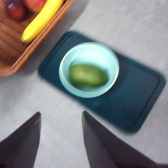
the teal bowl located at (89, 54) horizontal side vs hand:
Right.
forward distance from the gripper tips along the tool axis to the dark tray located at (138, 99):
23 cm.
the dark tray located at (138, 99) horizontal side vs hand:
Right.
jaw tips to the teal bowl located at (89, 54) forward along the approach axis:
28 cm.
